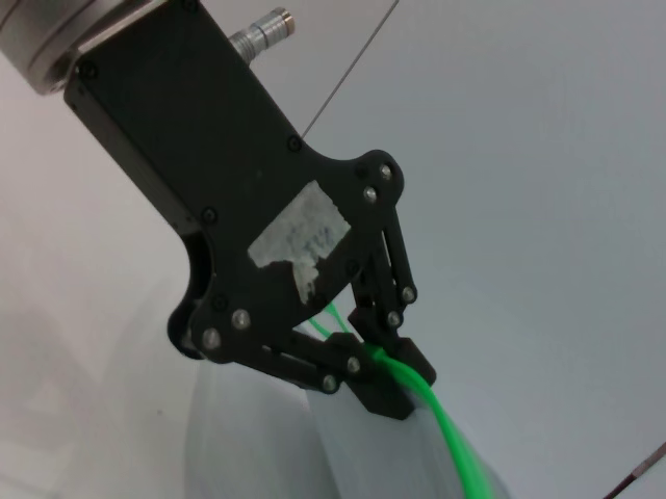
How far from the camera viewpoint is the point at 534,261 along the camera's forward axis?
0.488 metres

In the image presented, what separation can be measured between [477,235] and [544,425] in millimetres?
158

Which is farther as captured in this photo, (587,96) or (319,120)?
(319,120)

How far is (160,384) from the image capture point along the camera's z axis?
0.374m

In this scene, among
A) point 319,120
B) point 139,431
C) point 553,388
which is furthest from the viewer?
point 319,120

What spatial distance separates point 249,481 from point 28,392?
0.128 meters

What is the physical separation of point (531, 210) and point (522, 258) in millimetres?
38

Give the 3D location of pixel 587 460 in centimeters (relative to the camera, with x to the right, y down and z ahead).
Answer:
(17.0, 14.4, 43.8)

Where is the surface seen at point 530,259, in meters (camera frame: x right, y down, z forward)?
(0.148, 0.007, 0.491)

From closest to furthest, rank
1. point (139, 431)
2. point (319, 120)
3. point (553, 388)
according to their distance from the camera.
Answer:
1. point (139, 431)
2. point (553, 388)
3. point (319, 120)

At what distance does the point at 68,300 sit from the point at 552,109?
377mm

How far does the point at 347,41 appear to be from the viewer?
2.144 feet

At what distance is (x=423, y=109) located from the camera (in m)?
0.582

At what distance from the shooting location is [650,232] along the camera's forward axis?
17.15 inches

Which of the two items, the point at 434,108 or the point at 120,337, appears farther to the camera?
the point at 434,108

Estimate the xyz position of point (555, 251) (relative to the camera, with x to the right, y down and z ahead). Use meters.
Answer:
(0.162, 0.000, 0.478)

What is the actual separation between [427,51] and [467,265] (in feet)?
0.686

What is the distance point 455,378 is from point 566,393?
0.300 ft

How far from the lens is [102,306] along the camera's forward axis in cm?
39.5

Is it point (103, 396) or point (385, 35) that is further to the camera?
point (385, 35)

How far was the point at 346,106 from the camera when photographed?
0.644 metres

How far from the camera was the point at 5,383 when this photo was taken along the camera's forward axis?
30.3 centimetres

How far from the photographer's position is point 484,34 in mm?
551
